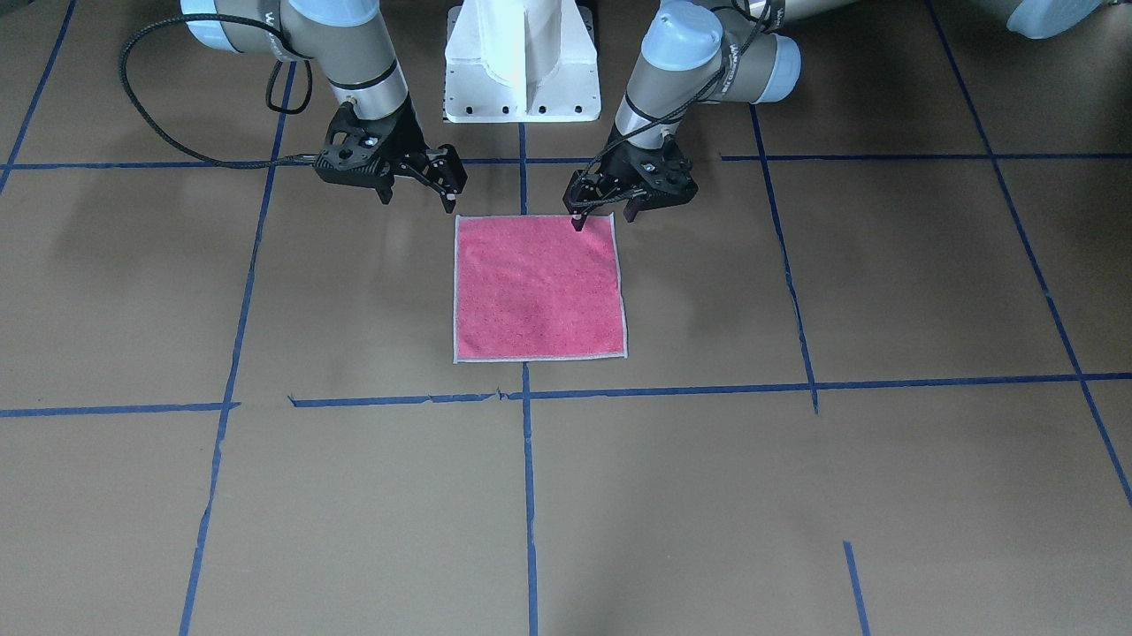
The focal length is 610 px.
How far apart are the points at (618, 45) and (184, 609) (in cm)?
107.9
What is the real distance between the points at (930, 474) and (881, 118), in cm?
61.7
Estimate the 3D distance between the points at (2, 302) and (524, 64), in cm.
82.5
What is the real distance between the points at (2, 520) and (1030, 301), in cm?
143.1
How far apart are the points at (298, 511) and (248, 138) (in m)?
0.609
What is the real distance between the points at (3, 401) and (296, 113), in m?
0.571
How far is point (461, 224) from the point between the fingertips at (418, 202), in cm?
12.3
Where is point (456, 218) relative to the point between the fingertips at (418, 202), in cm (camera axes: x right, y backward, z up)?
2.8, -12.5, 0.0
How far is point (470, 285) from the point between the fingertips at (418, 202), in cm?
14.2
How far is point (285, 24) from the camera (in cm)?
56.9
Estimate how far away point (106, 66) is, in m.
1.048
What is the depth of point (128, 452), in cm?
78.3
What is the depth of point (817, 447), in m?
0.818
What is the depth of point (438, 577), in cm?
74.0
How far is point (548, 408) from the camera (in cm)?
82.7
